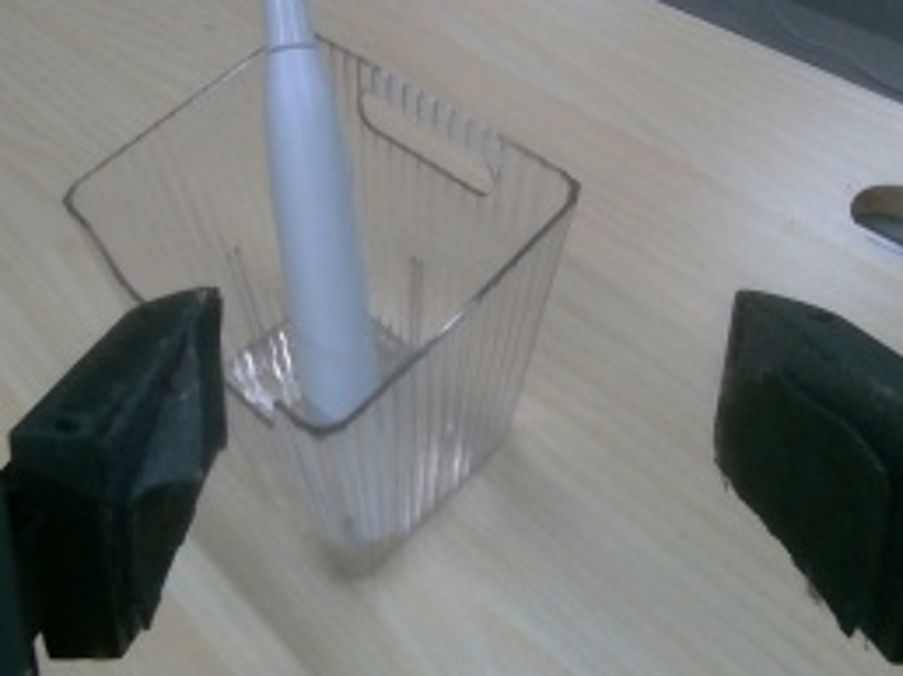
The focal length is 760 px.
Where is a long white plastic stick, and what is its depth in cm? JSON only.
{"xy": [334, 345], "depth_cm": 22.1}
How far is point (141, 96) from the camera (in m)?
0.41
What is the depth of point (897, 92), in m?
1.52
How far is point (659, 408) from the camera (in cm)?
28.3
